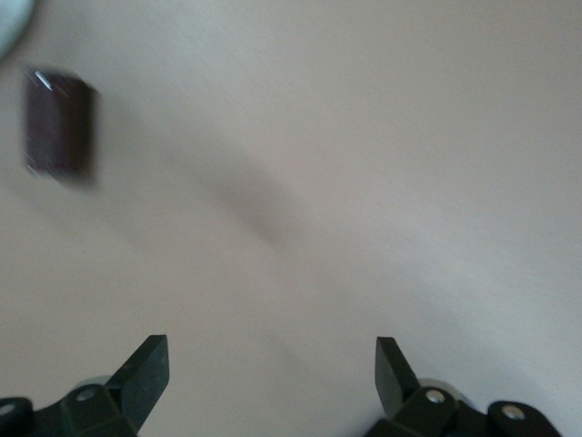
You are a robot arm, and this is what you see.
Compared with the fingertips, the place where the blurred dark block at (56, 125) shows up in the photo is higher.
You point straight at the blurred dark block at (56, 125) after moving 132mm to the left and 116mm up.
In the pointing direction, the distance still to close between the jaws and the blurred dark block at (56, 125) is 55mm.
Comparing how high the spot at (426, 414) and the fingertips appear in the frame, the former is lower.
